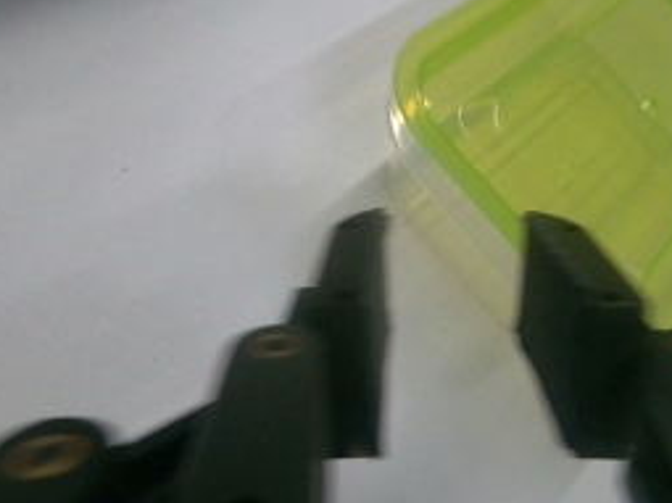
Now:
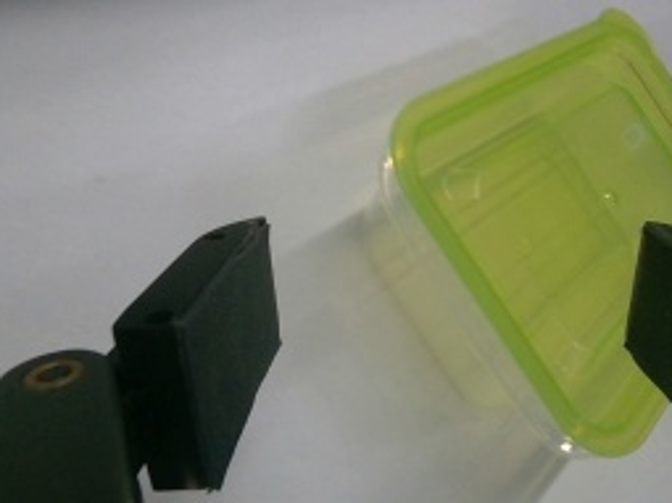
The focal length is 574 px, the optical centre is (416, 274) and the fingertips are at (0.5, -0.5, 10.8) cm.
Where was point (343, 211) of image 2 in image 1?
[369, 165]
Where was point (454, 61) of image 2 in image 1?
out of view
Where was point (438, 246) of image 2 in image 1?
[465, 193]
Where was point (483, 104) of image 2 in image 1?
[493, 28]
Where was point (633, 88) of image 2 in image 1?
out of view
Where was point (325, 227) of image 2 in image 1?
[352, 184]
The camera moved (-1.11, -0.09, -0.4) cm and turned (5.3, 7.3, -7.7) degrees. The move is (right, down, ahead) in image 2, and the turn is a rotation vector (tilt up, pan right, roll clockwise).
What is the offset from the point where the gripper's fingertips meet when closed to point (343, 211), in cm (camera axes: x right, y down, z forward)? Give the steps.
Same point in image 1: (369, 165)
Lens distortion: small
Without the rotation = (369, 165) rotated by (-5.3, -7.3, 7.7) degrees = (307, 208)
Disparity in x = 307 - 343 = -36 px
Pixels from centre = 307 - 416 = -109 px
Depth = (focal length * move right - pixels from centre * move ahead) / disparity = (574 * (-1.11) - (-109) * (-0.4)) / (-36) = (-637.14 - 43.6) / (-36) = -680.74 / (-36) = 18.9 cm
Right of the camera = (x - centre x) * depth / focal length = (343 - 416) * 18.9 / 574 = -2.4 cm
Down from the camera = (y - centre y) * depth / focal length = (211 - 274) * 18.9 / 574 = -2.1 cm
Offset = (right, down, depth) - fingertips = (-2.4, -2.1, 18.9) - (0.5, -0.5, 10.8) = (-2.9, -1.6, 8.1) cm
Would closing now pinch that exact spot? no
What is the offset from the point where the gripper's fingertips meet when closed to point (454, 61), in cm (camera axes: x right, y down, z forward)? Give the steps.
Same point in image 1: out of view, so can't triangulate
Estimated depth ~ 24.0 cm
Right of the camera = (x - centre x) * depth / focal length = (454 - 416) * 24.0 / 574 = 1.6 cm
Down from the camera = (y - centre y) * depth / focal length = (61 - 274) * 24.0 / 574 = -8.9 cm
Offset = (right, down, depth) - fingertips = (1.6, -8.9, 24.0) - (0.5, -0.5, 10.8) = (1.1, -8.4, 13.2) cm
Would closing now pinch that exact spot? no
